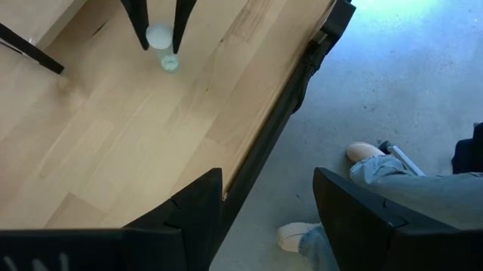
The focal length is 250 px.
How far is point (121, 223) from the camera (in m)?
0.26
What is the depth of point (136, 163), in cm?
27.6
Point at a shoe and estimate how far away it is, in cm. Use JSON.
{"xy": [290, 232], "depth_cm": 98.1}
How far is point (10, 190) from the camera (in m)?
0.26
